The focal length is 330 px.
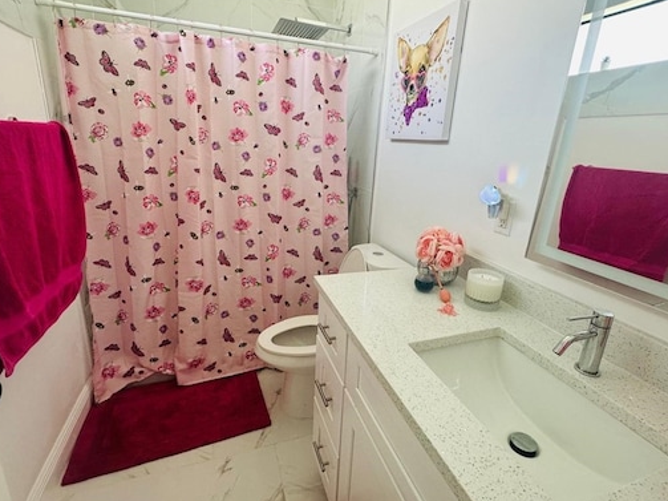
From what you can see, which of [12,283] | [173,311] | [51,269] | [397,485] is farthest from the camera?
[173,311]

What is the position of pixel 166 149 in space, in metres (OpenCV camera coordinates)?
(-0.82, -0.50, 1.62)

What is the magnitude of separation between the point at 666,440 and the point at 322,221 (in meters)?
1.61

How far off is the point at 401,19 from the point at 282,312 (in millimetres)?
1697

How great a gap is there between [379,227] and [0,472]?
157 cm

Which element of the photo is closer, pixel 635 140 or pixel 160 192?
pixel 635 140

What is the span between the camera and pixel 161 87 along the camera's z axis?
1.54 m

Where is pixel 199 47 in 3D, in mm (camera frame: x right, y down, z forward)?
(-632, -964, 1534)

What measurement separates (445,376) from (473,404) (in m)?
0.09

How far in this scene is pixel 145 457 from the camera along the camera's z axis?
1493mm

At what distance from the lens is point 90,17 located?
1.70 m

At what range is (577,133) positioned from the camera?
81 centimetres

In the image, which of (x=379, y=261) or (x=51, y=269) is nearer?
(x=51, y=269)

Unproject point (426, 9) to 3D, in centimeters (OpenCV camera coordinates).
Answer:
(39, -100, 132)

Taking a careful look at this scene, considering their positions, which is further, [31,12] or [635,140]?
[31,12]

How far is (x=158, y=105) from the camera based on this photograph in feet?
5.12

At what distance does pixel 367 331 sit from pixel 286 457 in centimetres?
101

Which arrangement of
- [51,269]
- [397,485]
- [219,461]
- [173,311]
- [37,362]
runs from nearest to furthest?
[397,485] < [51,269] < [37,362] < [219,461] < [173,311]

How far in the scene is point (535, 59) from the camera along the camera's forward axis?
0.90 meters

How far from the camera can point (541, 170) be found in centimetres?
92

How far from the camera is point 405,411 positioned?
25.0 inches

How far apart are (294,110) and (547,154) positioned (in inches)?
50.8

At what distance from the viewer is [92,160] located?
1.53m
